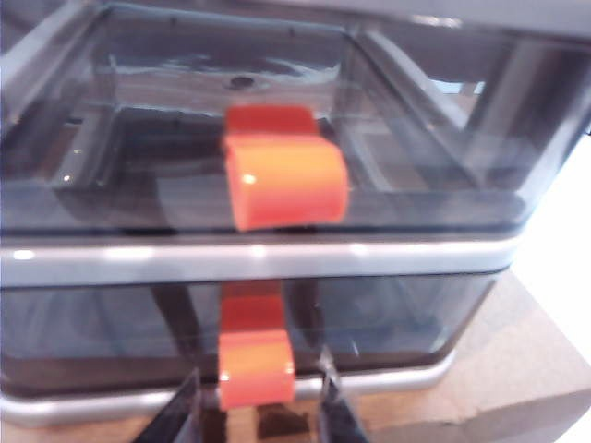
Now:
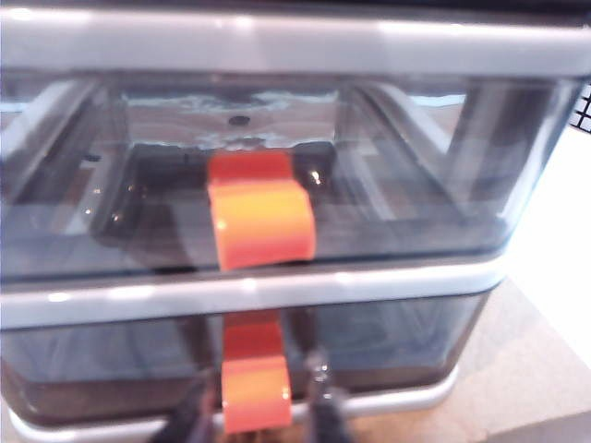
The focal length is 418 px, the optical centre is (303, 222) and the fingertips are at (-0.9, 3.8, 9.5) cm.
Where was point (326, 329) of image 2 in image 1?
[326, 305]
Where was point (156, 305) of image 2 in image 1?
[155, 268]
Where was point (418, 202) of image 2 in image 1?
[431, 177]
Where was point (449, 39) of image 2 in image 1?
out of view
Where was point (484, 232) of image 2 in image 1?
[503, 209]
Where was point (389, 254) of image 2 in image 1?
[400, 225]
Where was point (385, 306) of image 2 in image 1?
[383, 284]
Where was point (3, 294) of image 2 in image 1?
out of view
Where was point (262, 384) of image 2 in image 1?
[264, 358]
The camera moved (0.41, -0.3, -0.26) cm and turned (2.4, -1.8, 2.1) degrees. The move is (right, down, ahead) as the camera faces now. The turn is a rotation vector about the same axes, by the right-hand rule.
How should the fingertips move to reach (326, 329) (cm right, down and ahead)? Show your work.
Same point in image 1: (326, 305)
Lens distortion: small
Corrected for the turn = (326, 305) rotated by (-2.4, 1.8, -2.1) degrees = (343, 322)
Disparity in x = 343 − 326 = 17 px
Pixels from centre = 343 − 303 = 40 px
Depth = (focal length × move right − pixels from centre × move ahead) / disparity = (418 × 0.41 − 40 × (-0.26)) / 17 = (171.38 − (-10.4)) / 17 = 181.78 / 17 = 10.7 cm
Right of the camera = (x − centre x) × depth / focal length = (326 − 303) × 10.7 / 418 = 0.6 cm
Down from the camera = (y − centre y) × depth / focal length = (329 − 222) × 10.7 / 418 = 2.7 cm
Offset = (right, down, depth) − fingertips = (0.6, 2.7, 10.7) − (-0.9, 3.8, 9.5) = (1.5, -1.1, 1.2) cm
Is that point where the fingertips would close? no
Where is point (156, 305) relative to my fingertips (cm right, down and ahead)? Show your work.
Same point in image 1: (155, 268)
Lens distortion: small
Corrected for the turn = (155, 268) rotated by (-2.4, 1.8, -2.1) degrees = (171, 290)
Disparity in x = 171 − 156 = 15 px
Pixels from centre = 171 − 303 = -132 px
Depth = (focal length × move right − pixels from centre × move ahead) / disparity = (418 × 0.41 − (-132) × (-0.26)) / 15 = (171.38 − 34.32) / 15 = 137.06 / 15 = 9.1 cm
Right of the camera = (x − centre x) × depth / focal length = (156 − 303) × 9.1 / 418 = -3.2 cm
Down from the camera = (y − centre y) × depth / focal length = (305 − 222) × 9.1 / 418 = 1.8 cm
Offset = (right, down, depth) − fingertips = (-3.2, 1.8, 9.1) − (-0.9, 3.8, 9.5) = (-2.3, -2.0, -0.4) cm
Is that point where the fingertips would close? no
